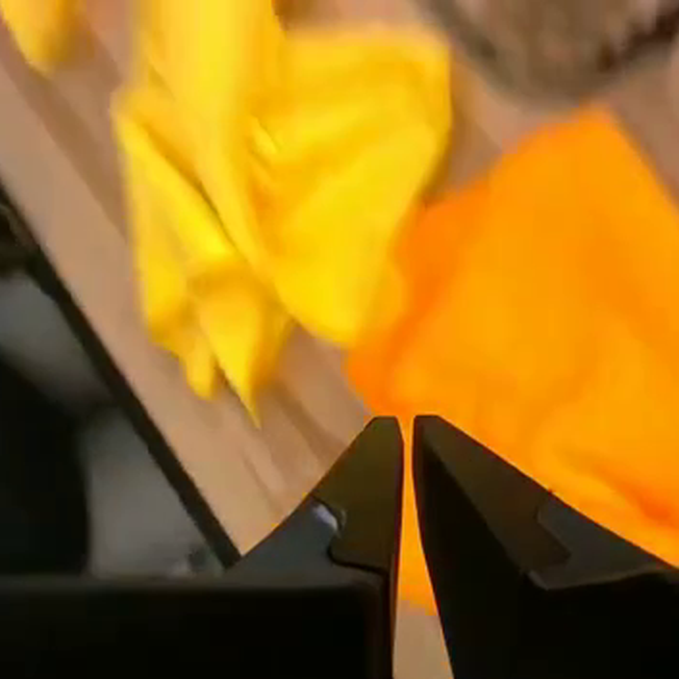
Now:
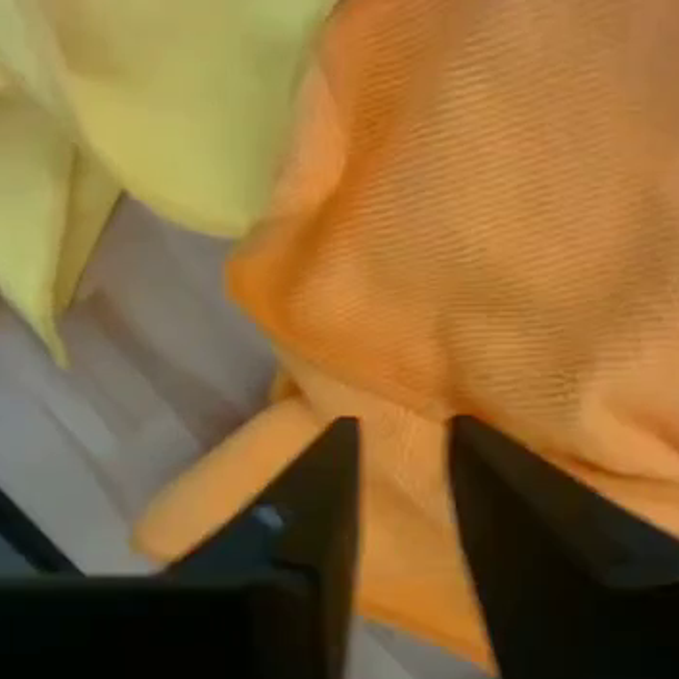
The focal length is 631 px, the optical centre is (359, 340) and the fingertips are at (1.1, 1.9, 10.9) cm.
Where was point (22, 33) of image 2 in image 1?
[248, 237]
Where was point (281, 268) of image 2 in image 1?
[376, 364]
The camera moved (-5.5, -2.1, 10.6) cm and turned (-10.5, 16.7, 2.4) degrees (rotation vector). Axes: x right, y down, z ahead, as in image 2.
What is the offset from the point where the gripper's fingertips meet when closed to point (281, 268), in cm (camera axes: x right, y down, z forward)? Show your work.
Match in image 1: (376, 364)
Lens distortion: small
Corrected for the turn = (376, 364) rotated by (10.5, -16.7, -2.4) degrees = (185, 249)
Shift in x = 185 − 281 = -96 px
Pixels from centre = 185 − 359 = -174 px
Depth = (focal length × move right − pixels from centre × move ahead) / shift = (631 × (-5.5) − (-174) × 10.6) / (-96) = (-3470.5 − (-1844.4)) / (-96) = -1626.1 / (-96) = 16.9 cm
Right of the camera = (x − centre x) × depth / focal length = (281 − 359) × 16.9 / 631 = -2.1 cm
Down from the camera = (y − centre y) × depth / focal length = (268 − 340) × 16.9 / 631 = -1.9 cm
From the fingertips = (right, down, depth) − fingertips = (-2.1, -1.9, 16.9) − (1.1, 1.9, 10.9) = (-3.2, -3.8, 6.0) cm
Between the fingers? no
